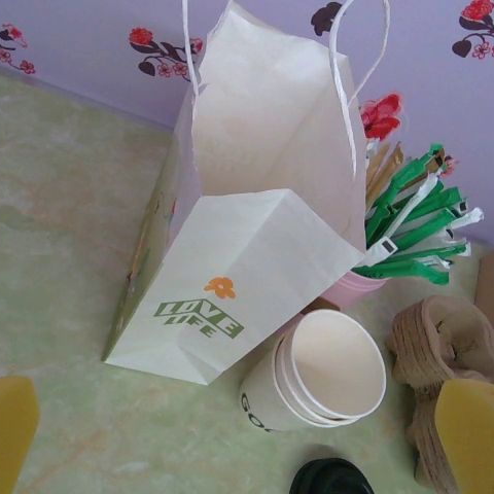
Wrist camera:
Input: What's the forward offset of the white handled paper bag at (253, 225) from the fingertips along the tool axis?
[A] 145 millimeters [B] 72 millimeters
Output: A
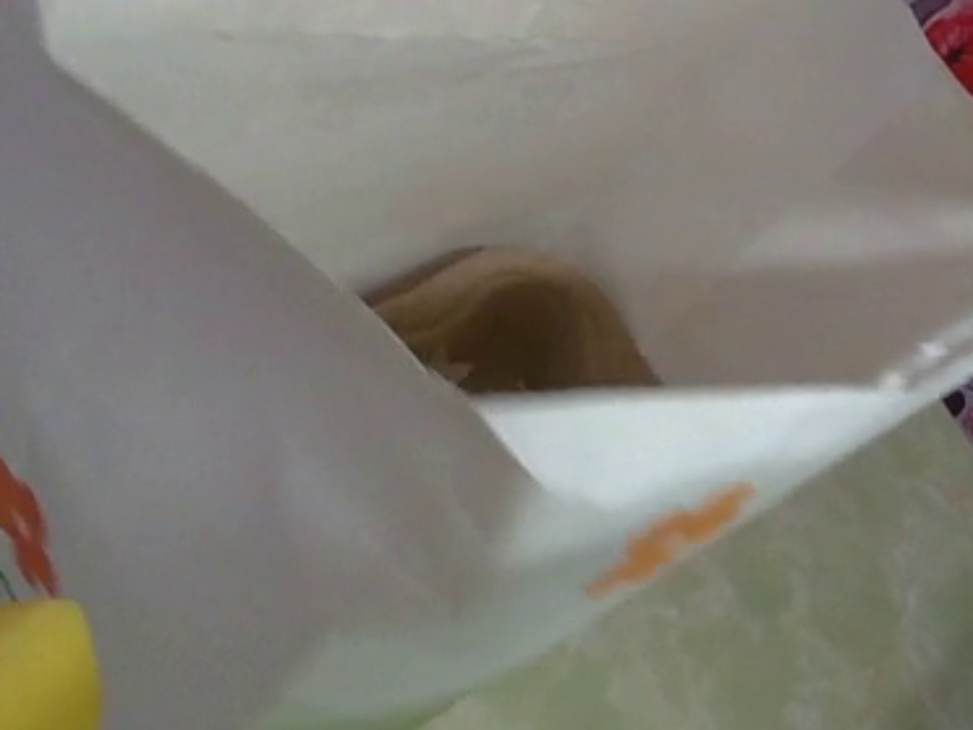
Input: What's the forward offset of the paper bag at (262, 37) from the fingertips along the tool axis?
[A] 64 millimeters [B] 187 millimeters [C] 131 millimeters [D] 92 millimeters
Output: C
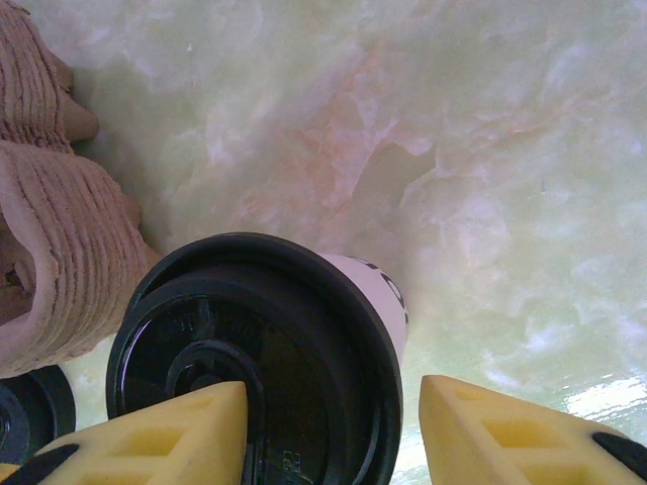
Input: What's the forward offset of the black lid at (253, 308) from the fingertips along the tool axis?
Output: 6 millimeters
